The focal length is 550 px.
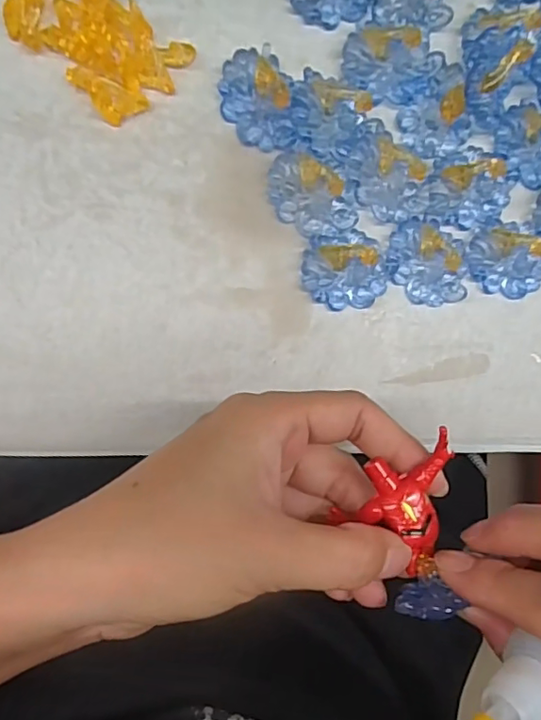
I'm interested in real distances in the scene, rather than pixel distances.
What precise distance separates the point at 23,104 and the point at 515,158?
0.197 m

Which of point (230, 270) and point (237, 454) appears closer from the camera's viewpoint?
point (237, 454)

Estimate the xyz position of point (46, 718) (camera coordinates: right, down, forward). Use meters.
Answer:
(-0.091, 0.145, 0.206)

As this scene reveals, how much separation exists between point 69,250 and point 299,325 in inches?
3.69

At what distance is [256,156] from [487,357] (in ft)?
0.415

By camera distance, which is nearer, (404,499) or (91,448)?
(404,499)

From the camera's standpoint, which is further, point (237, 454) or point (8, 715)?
point (8, 715)

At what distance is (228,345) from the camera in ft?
0.733

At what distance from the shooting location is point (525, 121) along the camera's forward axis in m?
0.243

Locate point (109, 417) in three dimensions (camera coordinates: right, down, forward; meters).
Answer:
(-0.063, 0.023, 0.215)

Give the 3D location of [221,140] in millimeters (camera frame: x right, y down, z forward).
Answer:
(-19, -85, 231)

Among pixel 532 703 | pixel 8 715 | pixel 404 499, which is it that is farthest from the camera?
pixel 8 715

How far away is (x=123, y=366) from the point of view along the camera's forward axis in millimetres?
218

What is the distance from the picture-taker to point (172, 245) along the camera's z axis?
224mm

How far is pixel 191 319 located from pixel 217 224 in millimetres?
39

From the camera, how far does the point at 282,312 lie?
23.0cm

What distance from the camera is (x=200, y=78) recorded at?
0.232 metres

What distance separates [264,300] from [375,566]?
0.382 feet

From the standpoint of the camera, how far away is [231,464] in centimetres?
15.3

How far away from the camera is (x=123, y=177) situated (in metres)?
0.224

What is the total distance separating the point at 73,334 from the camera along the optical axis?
8.50 inches

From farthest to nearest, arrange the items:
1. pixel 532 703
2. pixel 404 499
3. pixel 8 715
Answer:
pixel 8 715 → pixel 404 499 → pixel 532 703

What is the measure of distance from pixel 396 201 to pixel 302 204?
3.9 centimetres
